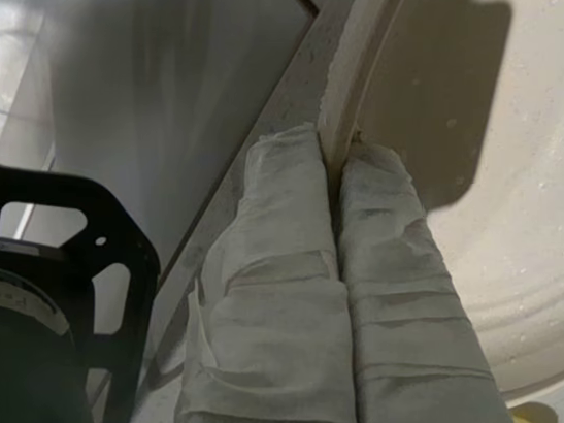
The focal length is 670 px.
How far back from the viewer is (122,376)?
11.43 inches

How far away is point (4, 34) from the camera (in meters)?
0.876

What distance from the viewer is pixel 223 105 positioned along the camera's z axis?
0.334m

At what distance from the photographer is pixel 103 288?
0.921 feet

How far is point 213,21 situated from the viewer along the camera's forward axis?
0.366 metres

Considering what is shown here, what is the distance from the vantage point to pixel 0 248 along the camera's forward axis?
24.6cm

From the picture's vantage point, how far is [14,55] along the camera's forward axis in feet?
2.934
